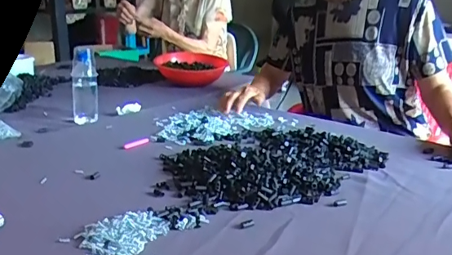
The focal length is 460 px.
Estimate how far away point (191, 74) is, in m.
1.531
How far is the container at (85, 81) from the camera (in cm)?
112.2
